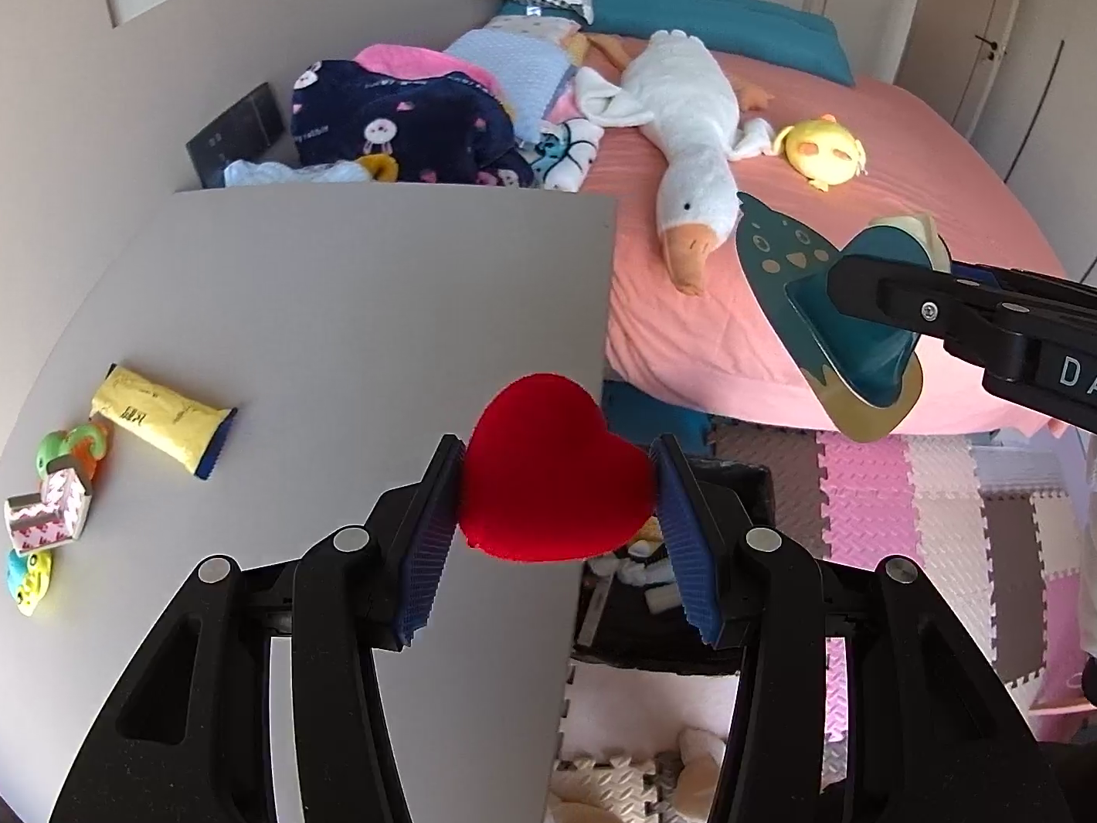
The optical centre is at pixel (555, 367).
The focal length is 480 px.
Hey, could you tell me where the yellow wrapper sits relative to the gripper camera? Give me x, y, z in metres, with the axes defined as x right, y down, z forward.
(-0.212, 0.048, 0.203)
